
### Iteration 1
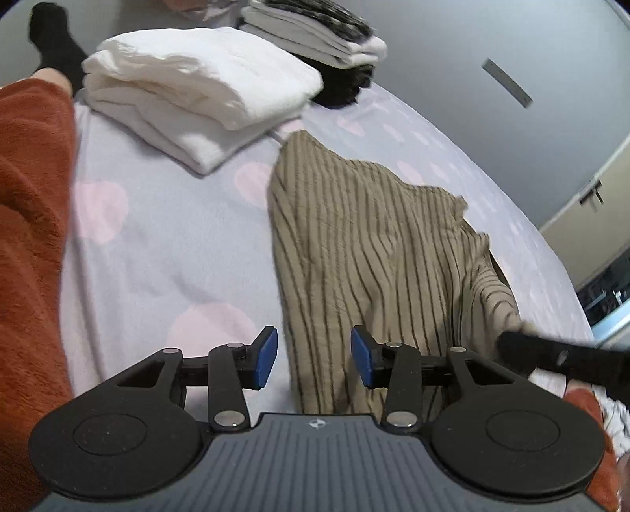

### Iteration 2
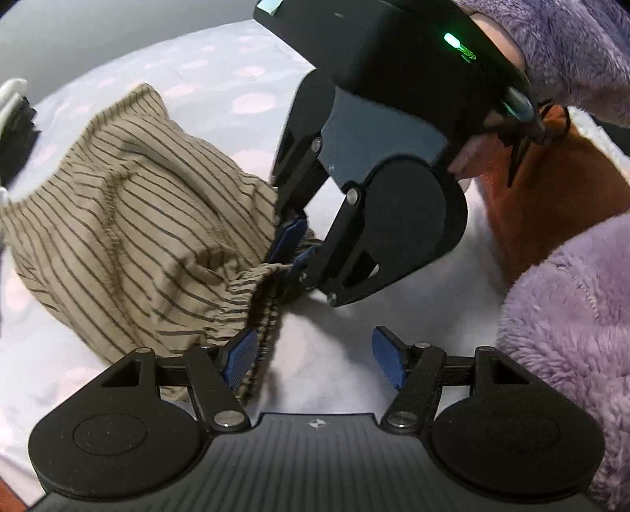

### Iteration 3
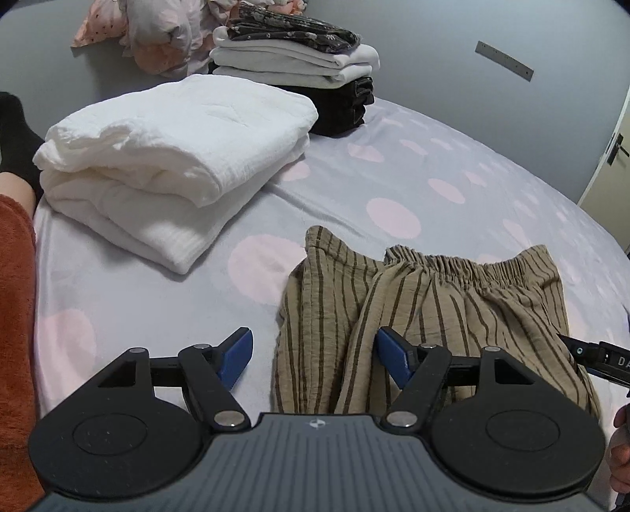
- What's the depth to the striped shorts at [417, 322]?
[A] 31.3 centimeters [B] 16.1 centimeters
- B
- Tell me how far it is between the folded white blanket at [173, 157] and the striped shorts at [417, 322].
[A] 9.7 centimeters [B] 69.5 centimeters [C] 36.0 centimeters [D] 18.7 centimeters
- D
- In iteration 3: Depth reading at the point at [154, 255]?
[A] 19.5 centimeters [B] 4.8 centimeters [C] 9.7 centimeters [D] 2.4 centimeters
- A
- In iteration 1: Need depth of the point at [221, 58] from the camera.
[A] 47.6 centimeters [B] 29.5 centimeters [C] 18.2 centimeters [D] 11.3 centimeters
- B
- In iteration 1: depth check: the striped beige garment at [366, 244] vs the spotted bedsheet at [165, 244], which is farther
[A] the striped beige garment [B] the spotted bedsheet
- A
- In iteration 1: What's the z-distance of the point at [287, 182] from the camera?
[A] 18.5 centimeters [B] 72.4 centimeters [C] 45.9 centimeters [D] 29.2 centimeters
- D
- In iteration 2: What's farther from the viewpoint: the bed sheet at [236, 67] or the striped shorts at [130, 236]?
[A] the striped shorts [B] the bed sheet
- B
